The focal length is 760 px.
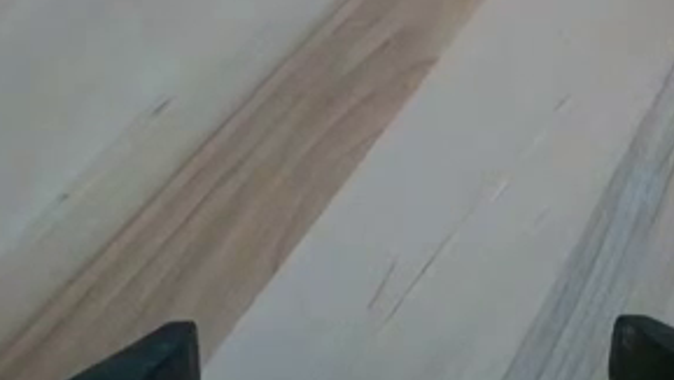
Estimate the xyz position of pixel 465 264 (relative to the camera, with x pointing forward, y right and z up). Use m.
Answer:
(0.136, 0.023, -0.014)

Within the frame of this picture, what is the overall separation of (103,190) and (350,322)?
0.172ft

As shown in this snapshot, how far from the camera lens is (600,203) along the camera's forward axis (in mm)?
143

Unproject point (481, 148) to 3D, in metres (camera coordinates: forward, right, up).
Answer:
(0.149, 0.028, 0.008)

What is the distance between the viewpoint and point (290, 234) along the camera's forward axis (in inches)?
5.42

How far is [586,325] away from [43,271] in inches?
3.76

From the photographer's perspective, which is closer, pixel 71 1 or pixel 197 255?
pixel 197 255

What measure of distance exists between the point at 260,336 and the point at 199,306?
1.2 cm

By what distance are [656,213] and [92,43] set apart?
118 millimetres

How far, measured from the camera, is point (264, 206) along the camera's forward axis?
0.140m

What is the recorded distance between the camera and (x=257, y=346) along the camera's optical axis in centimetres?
12.6

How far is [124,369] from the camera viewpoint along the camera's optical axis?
87mm

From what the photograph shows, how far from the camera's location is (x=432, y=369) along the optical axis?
0.125m

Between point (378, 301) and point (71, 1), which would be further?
point (71, 1)

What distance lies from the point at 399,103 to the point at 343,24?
24mm

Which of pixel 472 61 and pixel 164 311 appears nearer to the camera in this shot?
pixel 164 311

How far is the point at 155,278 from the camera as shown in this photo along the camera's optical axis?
0.433ft

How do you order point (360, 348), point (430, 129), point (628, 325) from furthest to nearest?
point (430, 129)
point (360, 348)
point (628, 325)

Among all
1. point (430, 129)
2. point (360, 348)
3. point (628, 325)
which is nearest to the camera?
point (628, 325)

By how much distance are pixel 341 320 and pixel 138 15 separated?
0.268 feet

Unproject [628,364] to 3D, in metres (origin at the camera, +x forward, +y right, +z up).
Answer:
(0.101, 0.039, -0.024)

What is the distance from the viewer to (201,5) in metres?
0.166

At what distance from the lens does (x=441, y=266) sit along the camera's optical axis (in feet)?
0.444
